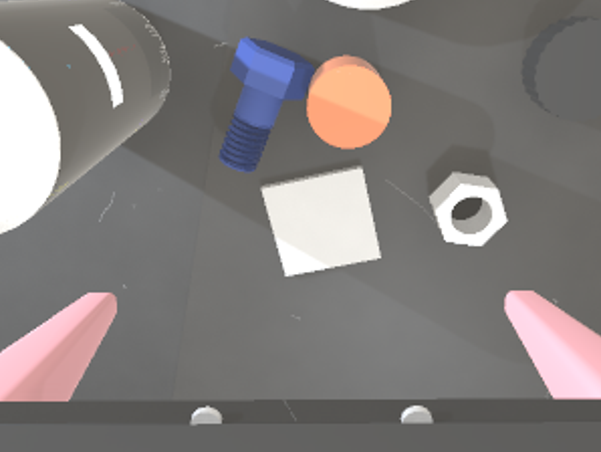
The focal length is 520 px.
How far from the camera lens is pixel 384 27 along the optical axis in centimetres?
23.6

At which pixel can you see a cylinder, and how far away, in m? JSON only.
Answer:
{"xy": [347, 101], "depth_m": 0.222}

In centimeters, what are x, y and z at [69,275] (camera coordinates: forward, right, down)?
(30.4, -13.1, 2.7)

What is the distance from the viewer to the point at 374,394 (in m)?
0.33

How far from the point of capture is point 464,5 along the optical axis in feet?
0.75

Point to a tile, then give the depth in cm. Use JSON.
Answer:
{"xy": [321, 220], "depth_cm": 27.7}

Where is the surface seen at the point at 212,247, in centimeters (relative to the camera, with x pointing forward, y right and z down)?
(29.1, -4.8, 1.1)

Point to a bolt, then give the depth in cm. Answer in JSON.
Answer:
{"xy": [261, 97], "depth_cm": 22.8}

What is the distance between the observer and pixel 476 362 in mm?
320

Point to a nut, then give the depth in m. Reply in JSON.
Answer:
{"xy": [476, 222], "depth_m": 0.270}

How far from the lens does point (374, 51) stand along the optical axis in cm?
24.1

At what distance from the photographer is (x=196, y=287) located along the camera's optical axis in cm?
30.3

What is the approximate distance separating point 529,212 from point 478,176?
0.120ft

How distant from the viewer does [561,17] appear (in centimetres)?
23.0

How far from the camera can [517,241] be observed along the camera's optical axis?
0.28m
